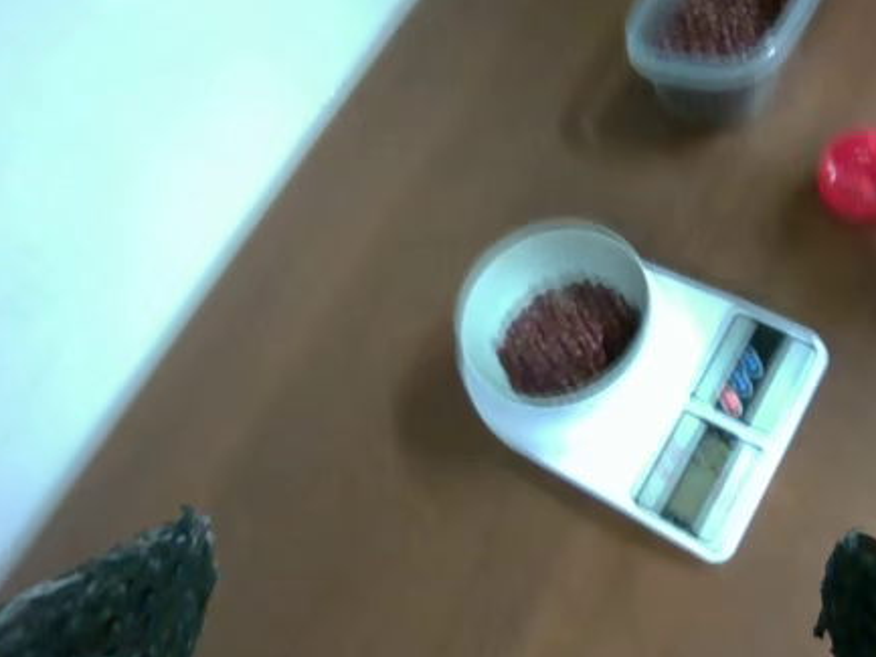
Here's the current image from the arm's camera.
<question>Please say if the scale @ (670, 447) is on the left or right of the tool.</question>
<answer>right</answer>
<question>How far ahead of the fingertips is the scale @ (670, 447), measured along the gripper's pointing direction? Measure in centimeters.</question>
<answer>26.1 centimetres</answer>
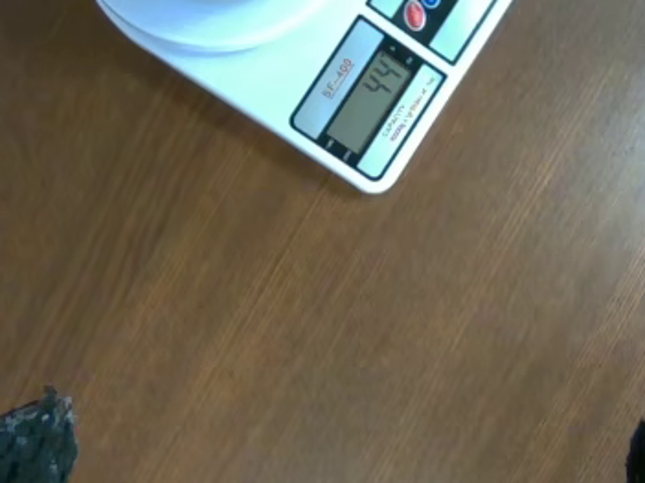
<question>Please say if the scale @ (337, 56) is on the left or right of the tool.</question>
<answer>left</answer>
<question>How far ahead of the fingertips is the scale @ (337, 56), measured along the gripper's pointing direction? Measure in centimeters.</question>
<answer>24.2 centimetres</answer>
